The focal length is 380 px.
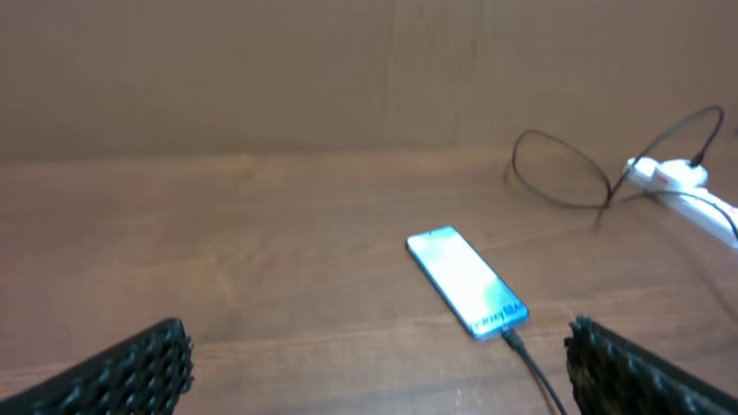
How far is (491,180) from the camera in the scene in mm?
627

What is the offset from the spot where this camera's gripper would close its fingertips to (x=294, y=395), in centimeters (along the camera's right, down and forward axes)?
(-6.5, 13.2, 23.4)

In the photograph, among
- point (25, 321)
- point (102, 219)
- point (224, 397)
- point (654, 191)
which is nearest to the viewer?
point (224, 397)

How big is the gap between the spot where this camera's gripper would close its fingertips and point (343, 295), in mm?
332

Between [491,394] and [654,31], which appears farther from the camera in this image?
[654,31]

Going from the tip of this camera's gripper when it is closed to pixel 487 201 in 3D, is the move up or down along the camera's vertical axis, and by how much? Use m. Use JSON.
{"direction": "up", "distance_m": 0.045}

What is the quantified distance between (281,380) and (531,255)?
0.340m

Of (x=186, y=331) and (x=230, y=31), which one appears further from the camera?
(x=230, y=31)

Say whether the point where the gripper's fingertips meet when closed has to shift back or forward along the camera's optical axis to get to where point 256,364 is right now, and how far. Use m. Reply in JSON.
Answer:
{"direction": "forward", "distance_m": 0.255}

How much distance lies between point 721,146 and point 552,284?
2.161ft

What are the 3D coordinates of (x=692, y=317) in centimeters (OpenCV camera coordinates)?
(36.7, 12.4, 42.1)

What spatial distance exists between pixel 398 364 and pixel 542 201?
1.221 feet

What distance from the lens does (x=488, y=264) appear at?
1.503 feet

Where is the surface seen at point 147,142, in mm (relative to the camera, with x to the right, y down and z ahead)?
(-382, -113, 639)

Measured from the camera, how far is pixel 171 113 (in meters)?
0.613

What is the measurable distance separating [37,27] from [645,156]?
103.6 centimetres

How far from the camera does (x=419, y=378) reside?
349 mm

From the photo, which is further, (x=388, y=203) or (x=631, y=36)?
(x=631, y=36)

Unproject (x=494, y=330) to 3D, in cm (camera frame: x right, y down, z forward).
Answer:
(12.9, 12.6, 38.6)

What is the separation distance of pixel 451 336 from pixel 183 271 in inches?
12.21

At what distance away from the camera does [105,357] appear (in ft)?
0.228

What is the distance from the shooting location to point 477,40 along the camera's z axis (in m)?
0.610

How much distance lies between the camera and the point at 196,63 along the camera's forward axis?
57.2 cm

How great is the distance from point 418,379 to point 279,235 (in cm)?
25.0

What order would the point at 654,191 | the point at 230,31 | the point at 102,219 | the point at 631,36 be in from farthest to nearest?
1. the point at 631,36
2. the point at 654,191
3. the point at 230,31
4. the point at 102,219

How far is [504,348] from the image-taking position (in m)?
0.378

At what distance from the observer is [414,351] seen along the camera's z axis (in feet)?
1.218
